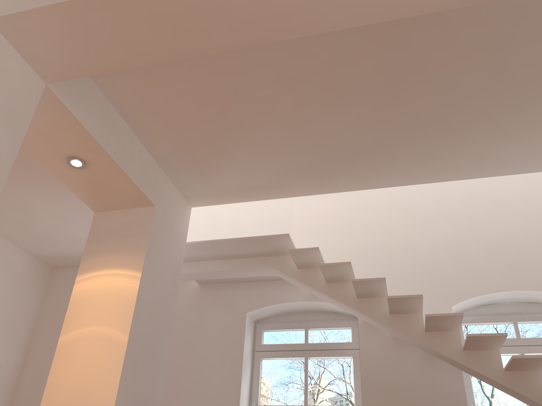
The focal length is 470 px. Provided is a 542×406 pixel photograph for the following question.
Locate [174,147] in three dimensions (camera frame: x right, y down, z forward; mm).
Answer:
(-856, -490, 4162)

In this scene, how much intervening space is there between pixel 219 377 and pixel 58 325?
7.94ft

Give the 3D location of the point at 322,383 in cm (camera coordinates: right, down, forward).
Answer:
(76, 267, 694)

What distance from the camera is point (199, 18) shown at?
2.53 metres

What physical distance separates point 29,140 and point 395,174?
121 inches

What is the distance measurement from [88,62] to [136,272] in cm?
181

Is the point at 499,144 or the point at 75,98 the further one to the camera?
the point at 499,144

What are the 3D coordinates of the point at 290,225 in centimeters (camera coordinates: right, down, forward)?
(25, 29, 604)

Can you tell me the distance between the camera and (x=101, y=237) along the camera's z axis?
13.9 feet

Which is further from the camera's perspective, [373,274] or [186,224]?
[373,274]

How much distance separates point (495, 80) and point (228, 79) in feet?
6.26

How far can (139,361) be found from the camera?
3759 mm

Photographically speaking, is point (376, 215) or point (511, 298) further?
point (376, 215)

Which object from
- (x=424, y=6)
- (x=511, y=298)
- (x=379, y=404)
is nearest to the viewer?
(x=424, y=6)

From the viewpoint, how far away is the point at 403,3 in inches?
94.7

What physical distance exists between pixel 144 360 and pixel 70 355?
1.86ft

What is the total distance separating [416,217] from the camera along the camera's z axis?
5.64m

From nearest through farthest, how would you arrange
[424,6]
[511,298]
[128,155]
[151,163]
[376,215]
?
[424,6], [128,155], [151,163], [511,298], [376,215]

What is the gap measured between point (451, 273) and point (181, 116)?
3387mm

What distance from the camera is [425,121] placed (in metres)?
3.73

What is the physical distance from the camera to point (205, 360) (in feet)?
17.7

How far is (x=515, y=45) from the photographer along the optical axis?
10.1ft

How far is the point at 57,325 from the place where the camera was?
20.2ft
